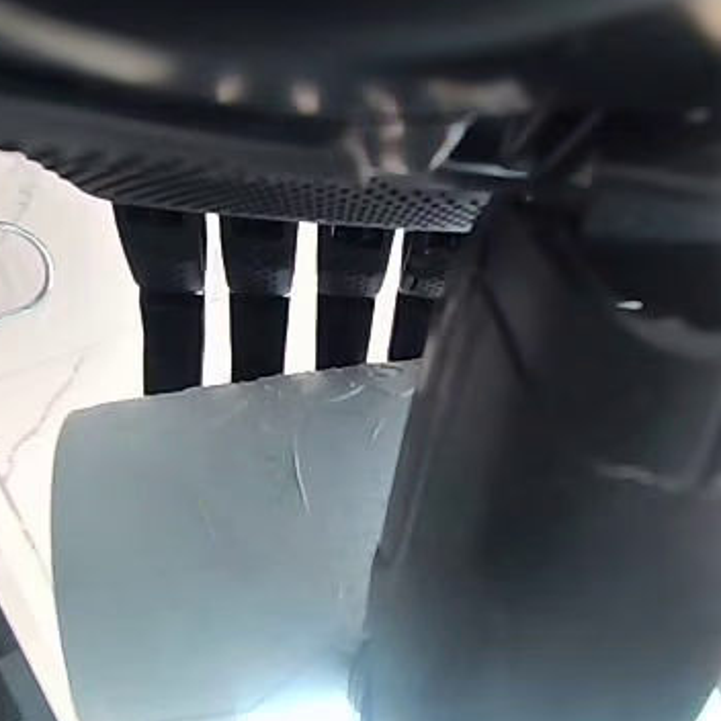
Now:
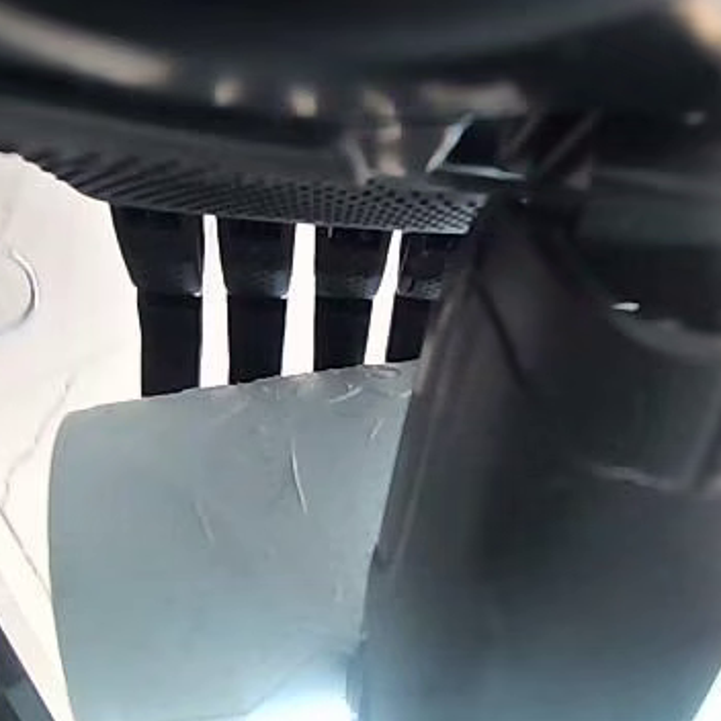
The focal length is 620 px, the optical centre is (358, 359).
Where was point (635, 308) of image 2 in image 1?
on the gripper
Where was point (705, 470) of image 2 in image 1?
on the gripper
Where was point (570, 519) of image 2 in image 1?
on the gripper
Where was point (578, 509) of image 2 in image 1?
on the gripper
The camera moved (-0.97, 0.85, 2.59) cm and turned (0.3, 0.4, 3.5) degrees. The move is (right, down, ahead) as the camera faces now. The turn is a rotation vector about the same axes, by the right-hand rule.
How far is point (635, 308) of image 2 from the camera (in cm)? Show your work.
In image 1: it moves with the camera, so can't triangulate
Estimated depth ≈ 5.6 cm
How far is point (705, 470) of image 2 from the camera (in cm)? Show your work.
In image 1: it moves with the camera, so can't triangulate
Estimated depth ≈ 6.0 cm
